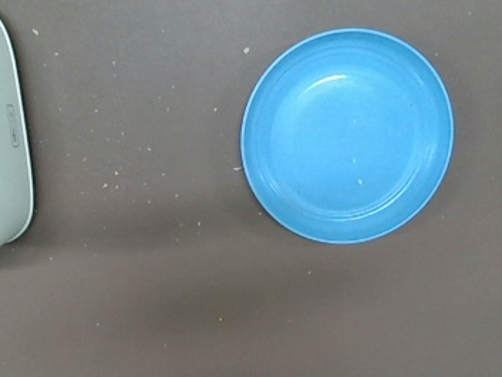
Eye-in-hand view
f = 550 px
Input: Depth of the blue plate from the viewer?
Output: 21 in
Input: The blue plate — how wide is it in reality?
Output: 8 in
